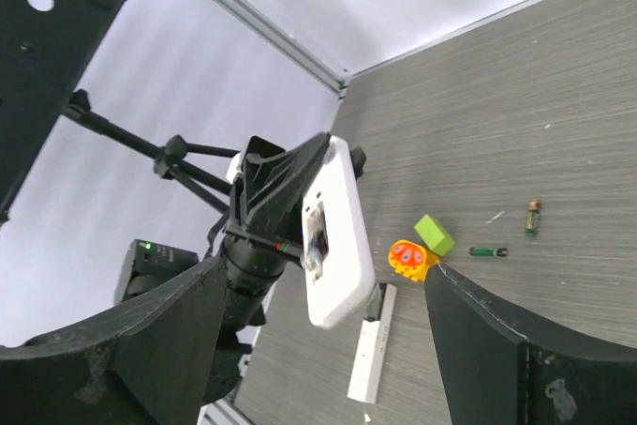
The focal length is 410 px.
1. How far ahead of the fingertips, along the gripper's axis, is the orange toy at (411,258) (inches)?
around 8.4 inches
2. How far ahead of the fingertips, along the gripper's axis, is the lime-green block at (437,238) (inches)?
around 8.9 inches
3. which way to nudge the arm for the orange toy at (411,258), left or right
right
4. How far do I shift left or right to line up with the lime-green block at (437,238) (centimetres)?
right by 13.1 centimetres
